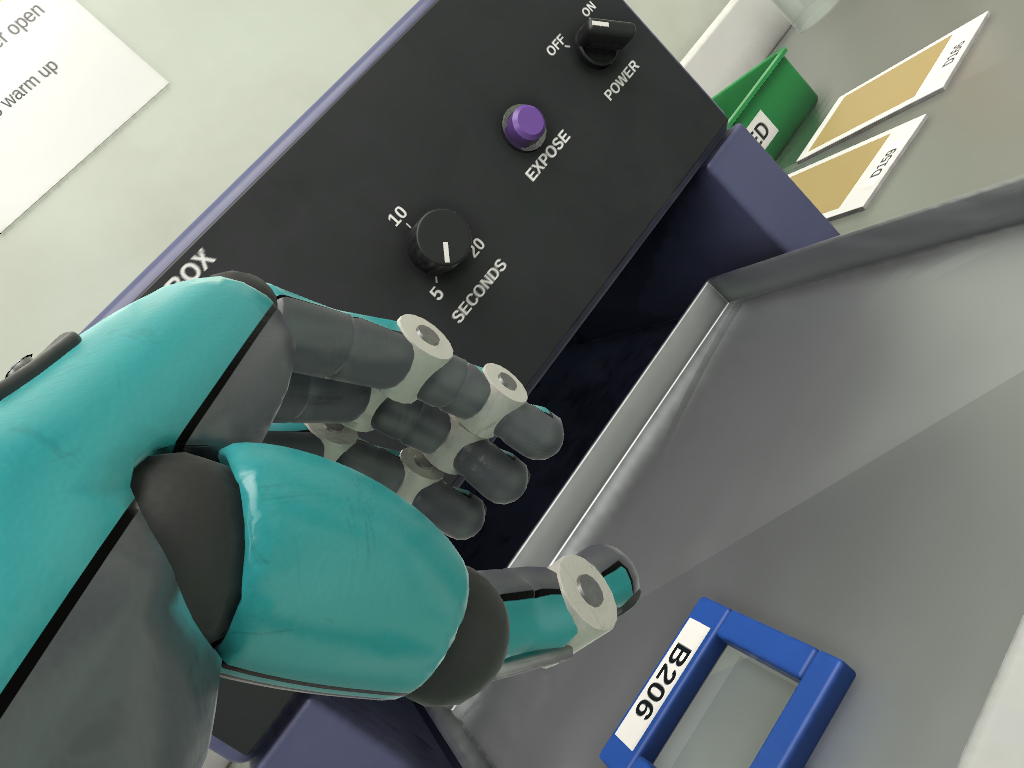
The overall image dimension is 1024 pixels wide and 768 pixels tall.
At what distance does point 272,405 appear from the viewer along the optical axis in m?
0.071

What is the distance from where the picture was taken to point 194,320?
0.071m

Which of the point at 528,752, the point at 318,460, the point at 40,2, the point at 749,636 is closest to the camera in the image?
the point at 318,460

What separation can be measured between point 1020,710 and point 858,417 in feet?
0.666

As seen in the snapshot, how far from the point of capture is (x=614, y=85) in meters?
0.370

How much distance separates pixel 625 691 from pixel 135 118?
35.36 inches

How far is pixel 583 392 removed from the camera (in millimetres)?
605

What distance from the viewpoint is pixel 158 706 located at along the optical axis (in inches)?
1.86

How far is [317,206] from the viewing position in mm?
310

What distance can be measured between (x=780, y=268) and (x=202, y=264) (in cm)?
30.1

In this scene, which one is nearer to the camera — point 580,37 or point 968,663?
point 968,663

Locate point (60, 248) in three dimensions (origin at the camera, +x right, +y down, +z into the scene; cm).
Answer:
(-53.7, -16.1, 81.6)

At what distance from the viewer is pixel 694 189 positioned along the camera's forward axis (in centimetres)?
41.4

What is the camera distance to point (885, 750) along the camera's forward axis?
179 millimetres

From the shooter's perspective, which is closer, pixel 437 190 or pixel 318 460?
pixel 318 460

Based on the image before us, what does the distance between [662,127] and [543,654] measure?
353mm

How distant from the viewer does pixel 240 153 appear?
2.939 ft

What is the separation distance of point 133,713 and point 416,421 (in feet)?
0.253

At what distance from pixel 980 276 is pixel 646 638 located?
0.655 feet

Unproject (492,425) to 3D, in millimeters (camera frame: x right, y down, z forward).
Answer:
(-3, 7, 117)

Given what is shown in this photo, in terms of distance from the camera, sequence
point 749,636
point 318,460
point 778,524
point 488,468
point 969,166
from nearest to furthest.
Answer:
point 318,460 → point 488,468 → point 749,636 → point 778,524 → point 969,166

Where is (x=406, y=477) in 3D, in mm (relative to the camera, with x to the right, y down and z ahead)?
(-19, 17, 124)

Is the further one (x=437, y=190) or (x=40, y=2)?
(x=40, y=2)
